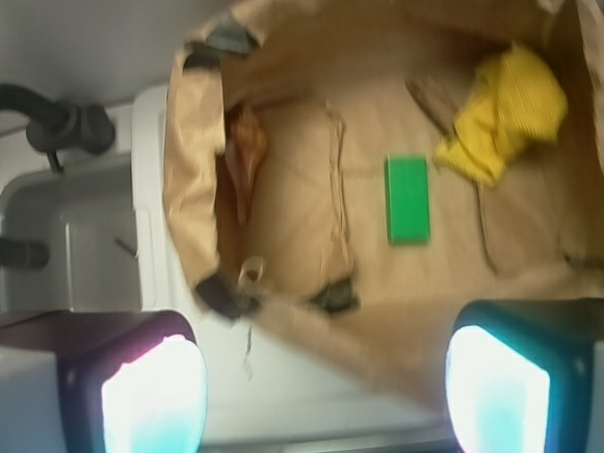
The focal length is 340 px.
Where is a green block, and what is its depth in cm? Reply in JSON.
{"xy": [406, 181], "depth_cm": 24.6}
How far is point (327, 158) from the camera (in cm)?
26.4
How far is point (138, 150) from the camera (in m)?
0.281
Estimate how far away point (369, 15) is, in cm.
21.7
